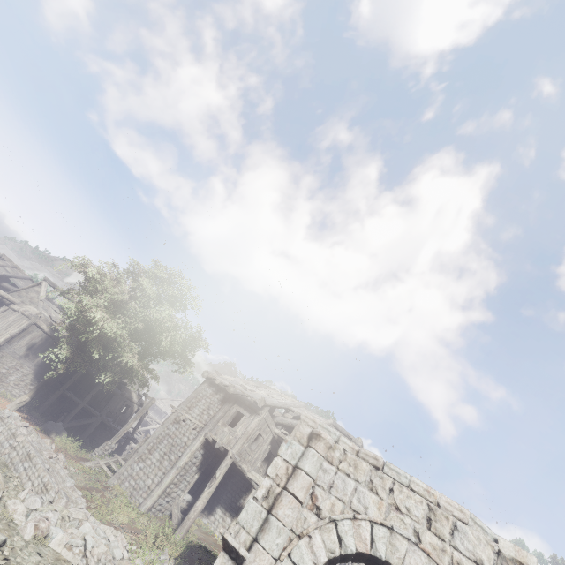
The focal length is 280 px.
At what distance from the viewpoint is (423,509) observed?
7.28 metres

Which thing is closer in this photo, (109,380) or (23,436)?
(23,436)

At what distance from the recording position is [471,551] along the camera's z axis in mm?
6625

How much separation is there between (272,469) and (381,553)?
325cm

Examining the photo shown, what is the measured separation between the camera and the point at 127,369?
19.0m

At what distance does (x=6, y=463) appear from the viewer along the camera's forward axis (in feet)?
35.2

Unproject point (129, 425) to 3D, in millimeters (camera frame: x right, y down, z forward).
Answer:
(-10657, 9920, 19656)

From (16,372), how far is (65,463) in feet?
39.8

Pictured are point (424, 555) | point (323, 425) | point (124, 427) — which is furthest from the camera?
point (124, 427)

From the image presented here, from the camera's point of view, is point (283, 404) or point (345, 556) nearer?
point (345, 556)

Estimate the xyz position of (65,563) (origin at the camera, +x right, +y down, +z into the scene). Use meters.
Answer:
(-5.83, 7.57, 7.61)

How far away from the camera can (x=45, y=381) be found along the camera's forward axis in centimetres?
1862

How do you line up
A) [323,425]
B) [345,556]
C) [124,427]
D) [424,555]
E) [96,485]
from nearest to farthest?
[424,555] → [345,556] → [323,425] → [96,485] → [124,427]

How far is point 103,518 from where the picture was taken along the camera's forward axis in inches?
443

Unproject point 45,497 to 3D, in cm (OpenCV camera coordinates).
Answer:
(-791, 717, 942)

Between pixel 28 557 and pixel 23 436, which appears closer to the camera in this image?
pixel 28 557

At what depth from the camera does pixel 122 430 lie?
63.7 ft

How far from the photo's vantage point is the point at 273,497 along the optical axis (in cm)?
786

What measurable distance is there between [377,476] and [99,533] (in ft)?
29.3

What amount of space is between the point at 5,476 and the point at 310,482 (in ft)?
34.8

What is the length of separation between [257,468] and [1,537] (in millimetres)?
13378

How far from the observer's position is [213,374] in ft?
64.0

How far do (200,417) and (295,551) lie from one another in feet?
39.1
